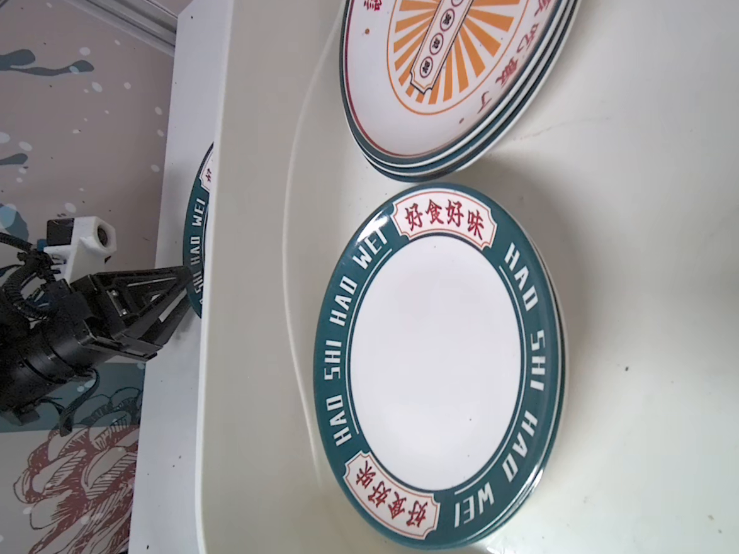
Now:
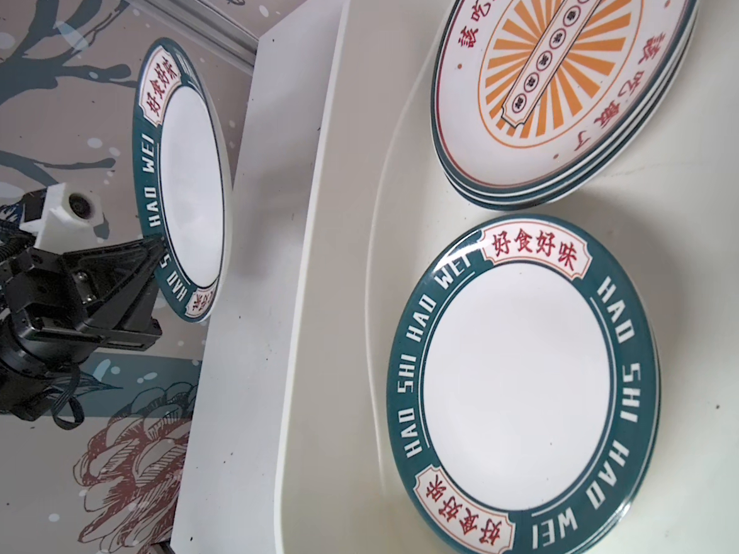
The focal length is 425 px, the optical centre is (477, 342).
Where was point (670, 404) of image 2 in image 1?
[580, 369]
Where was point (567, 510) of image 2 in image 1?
[486, 485]
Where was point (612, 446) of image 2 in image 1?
[524, 417]
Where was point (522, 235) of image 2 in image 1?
[432, 206]
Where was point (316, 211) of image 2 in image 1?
[218, 194]
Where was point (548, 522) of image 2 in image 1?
[469, 499]
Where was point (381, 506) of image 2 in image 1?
[315, 498]
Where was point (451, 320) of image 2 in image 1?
[372, 301]
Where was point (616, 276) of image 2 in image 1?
[519, 242]
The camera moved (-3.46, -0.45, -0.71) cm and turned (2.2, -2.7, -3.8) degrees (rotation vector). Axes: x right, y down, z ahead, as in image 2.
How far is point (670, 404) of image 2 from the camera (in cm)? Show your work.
In image 1: (580, 369)
Lens distortion: small
Without the rotation = (580, 369) rotated by (-2.2, 2.7, 3.8) degrees = (599, 393)
Shift in x = 599 - 670 = -71 px
Pixels from centre = 599 - 477 = 122 px
Depth = (focal length · move right - pixels from centre · move ahead) / shift = (425 · (-3.46) - 122 · (-0.71)) / (-71) = (-1470.5 - (-86.62)) / (-71) = -1383.88 / (-71) = 19.5 cm
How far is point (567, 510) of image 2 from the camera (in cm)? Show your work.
In image 1: (486, 485)
Lens distortion: small, but non-square pixels can throw off triangulation
Depth by eye ≈ 20.4 cm
